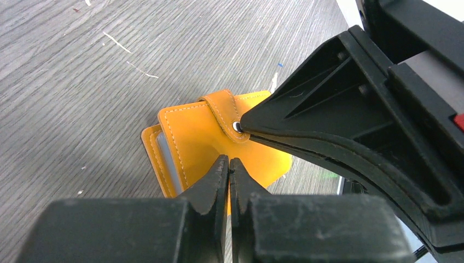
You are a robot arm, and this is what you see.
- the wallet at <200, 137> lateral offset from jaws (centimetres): left 1.6
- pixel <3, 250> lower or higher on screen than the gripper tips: lower
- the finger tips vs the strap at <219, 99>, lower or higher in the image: lower
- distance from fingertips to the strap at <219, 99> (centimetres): 4.1
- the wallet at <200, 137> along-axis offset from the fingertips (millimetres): 8
